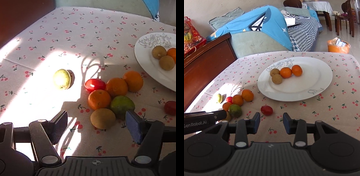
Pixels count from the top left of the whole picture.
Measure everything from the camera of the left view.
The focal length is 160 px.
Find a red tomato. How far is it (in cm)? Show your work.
Position in the image: (95, 85)
Edge pixels: (84, 86), (105, 83)
Size in pixels = sqrt((105 - 84)^2 + (86 - 83)^2) = 21 px
Actual size ≈ 3.0 cm
Distance = focal length * actual size / size in pixels = 160 * 3.0 / 21 = 22.9 cm
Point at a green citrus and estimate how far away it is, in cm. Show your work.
Position in the image: (122, 104)
Edge pixels: (114, 114), (129, 98)
Size in pixels = sqrt((129 - 114)^2 + (114 - 98)^2) = 22 px
Actual size ≈ 2.8 cm
Distance = focal length * actual size / size in pixels = 160 * 2.8 / 22 = 20.4 cm
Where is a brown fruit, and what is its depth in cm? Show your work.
Position in the image: (102, 118)
Edge pixels: (90, 119), (116, 119)
Size in pixels = 116 - 90 = 26 px
Actual size ≈ 3.2 cm
Distance = focal length * actual size / size in pixels = 160 * 3.2 / 26 = 19.7 cm
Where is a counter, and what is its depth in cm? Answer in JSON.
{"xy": [58, 30], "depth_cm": 37.1}
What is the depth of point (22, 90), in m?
0.235
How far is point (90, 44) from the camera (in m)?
0.330
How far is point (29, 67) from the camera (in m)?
0.271
